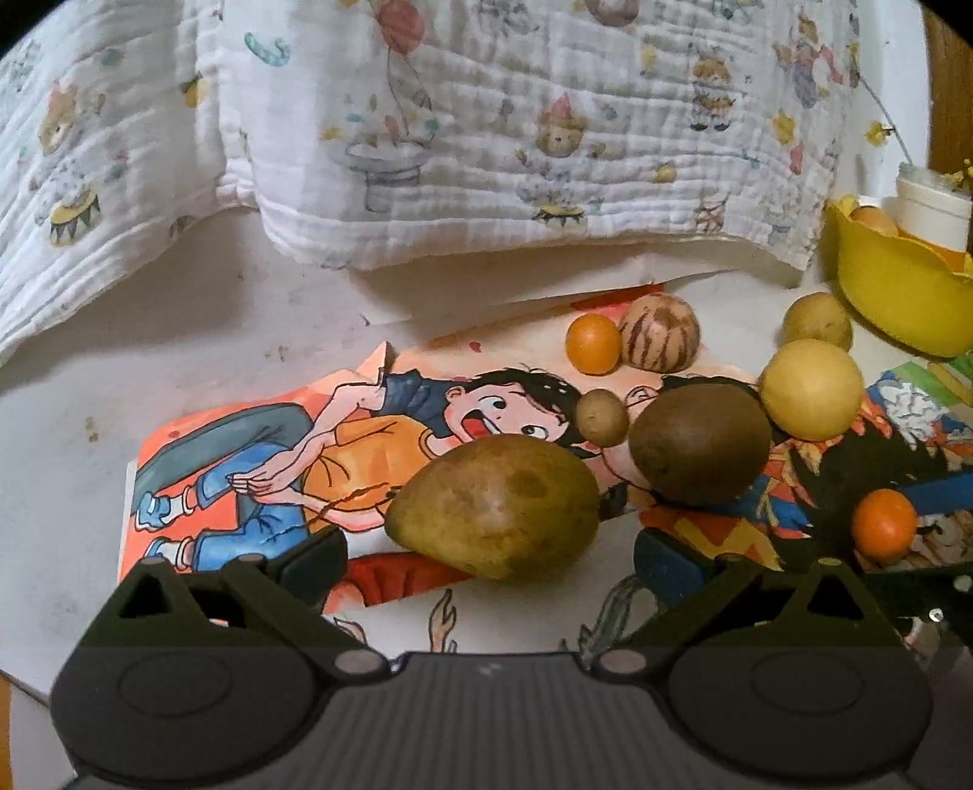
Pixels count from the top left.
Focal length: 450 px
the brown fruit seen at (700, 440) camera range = 16.0 centimeters
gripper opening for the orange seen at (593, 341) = 3.3 centimeters
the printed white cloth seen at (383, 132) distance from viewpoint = 13.8 centimeters
